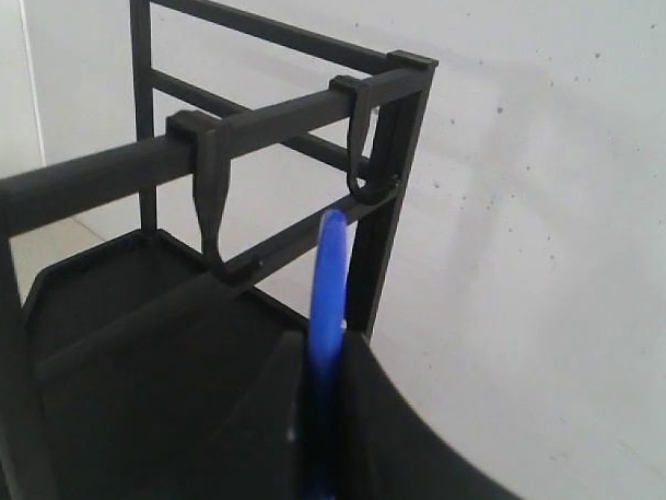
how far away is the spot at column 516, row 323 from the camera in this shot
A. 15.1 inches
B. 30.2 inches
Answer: A.
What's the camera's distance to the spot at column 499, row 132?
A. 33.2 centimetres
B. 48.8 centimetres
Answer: A.
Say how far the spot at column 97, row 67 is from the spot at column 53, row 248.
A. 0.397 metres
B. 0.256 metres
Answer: B.
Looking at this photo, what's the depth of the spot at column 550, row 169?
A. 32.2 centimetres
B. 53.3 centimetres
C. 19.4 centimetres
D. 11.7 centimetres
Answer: A.
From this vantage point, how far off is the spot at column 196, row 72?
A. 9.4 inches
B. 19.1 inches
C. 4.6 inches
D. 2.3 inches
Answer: B.
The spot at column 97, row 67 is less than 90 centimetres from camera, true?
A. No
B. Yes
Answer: B.
